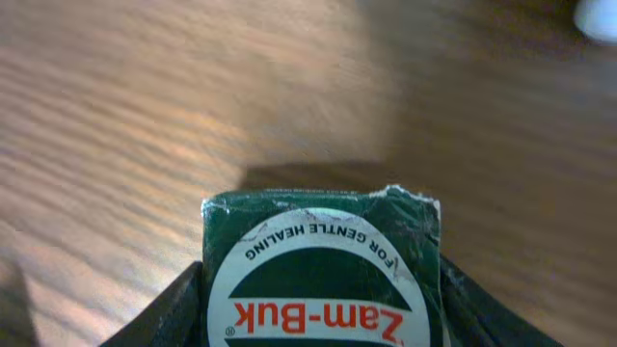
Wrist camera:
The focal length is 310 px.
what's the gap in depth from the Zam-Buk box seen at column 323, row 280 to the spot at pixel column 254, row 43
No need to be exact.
4 cm
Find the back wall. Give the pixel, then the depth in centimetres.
Not in view
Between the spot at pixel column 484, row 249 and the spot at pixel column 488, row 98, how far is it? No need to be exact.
5 cm
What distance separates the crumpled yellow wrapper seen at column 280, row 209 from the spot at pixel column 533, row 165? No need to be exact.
Not visible
